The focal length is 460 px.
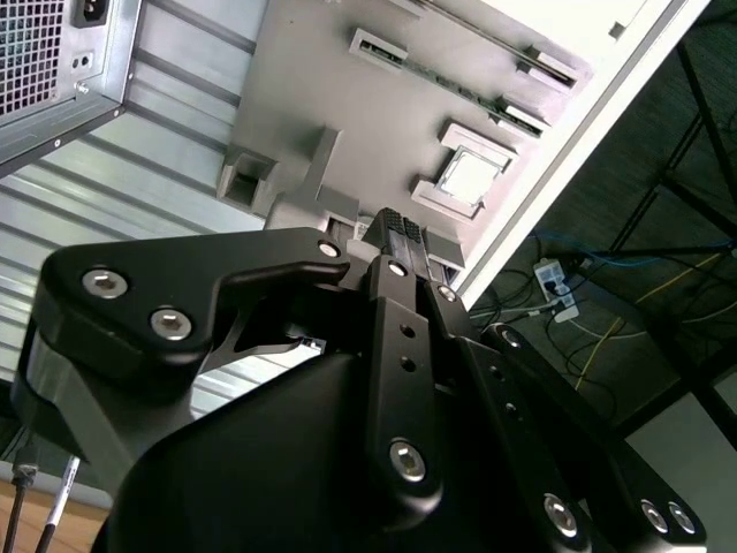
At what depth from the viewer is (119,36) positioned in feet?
1.00

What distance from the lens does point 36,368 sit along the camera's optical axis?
76mm

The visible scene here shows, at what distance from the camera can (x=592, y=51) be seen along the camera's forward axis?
308 mm

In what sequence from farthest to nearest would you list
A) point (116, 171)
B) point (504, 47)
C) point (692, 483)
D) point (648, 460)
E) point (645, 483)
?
1. point (648, 460)
2. point (692, 483)
3. point (116, 171)
4. point (504, 47)
5. point (645, 483)

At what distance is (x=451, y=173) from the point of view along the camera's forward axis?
0.34 meters

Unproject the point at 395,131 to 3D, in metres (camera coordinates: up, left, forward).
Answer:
(0.105, -0.021, 0.336)

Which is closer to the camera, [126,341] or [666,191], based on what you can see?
[126,341]

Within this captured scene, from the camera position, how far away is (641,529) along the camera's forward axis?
0.08 m

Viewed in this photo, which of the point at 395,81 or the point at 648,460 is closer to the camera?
the point at 395,81

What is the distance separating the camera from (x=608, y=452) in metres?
0.09

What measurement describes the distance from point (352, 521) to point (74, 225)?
433 mm

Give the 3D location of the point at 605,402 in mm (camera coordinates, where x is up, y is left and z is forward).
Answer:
(-460, -856, 1622)

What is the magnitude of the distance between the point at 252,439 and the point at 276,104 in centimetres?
30.8

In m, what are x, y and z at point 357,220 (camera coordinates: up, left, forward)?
(0.042, 0.007, 0.357)

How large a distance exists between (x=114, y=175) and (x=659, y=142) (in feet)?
4.01

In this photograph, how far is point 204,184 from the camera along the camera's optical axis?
37.4 centimetres

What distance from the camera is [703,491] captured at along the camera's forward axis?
1371mm

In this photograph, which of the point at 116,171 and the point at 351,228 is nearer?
the point at 351,228

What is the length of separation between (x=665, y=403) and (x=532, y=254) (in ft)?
2.60

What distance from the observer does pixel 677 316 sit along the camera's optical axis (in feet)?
4.57

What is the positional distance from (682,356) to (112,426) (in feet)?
4.79

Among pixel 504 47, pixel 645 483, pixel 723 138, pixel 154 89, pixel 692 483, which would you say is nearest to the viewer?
pixel 645 483

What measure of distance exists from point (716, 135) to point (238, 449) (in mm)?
1177
